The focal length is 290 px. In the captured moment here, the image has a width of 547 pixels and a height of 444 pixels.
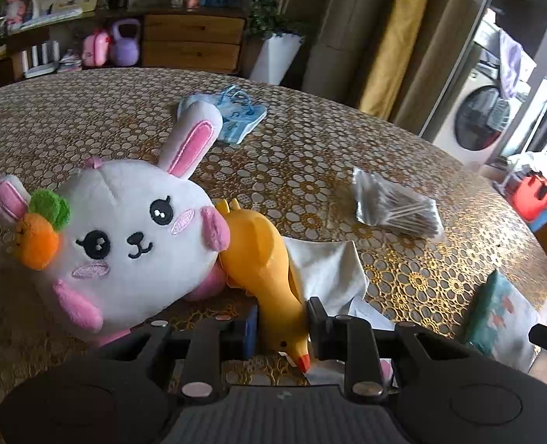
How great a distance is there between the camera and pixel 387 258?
0.242 meters

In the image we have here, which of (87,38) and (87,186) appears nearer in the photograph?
(87,186)

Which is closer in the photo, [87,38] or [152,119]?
[152,119]

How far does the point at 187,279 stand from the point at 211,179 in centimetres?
14.6

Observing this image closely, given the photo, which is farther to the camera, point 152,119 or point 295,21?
point 295,21

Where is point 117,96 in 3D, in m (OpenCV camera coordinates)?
(-0.225, -0.183, 0.348)

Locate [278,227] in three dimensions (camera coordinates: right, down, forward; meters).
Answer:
(0.004, 0.004, 0.239)

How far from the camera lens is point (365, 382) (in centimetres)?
5.9

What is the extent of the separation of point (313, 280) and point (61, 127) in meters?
0.346

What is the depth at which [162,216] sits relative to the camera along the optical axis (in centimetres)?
12.1

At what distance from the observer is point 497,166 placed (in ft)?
5.800

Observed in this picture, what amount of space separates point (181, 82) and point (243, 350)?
0.435 meters

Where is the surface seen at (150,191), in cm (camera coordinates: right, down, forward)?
(-5.5, -1.4, 12.1)

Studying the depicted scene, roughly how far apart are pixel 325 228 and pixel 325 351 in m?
0.155

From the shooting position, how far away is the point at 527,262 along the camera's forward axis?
0.298 meters

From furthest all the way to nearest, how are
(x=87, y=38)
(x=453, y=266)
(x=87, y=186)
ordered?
(x=87, y=38) → (x=453, y=266) → (x=87, y=186)

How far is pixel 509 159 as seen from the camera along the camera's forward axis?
175.4 centimetres

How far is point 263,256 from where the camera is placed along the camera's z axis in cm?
15.0

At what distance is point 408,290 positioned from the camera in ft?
0.727

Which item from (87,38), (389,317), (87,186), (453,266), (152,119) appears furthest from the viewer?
(87,38)

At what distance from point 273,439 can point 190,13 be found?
1555mm

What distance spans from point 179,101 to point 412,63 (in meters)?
1.314

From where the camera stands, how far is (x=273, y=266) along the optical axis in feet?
0.494
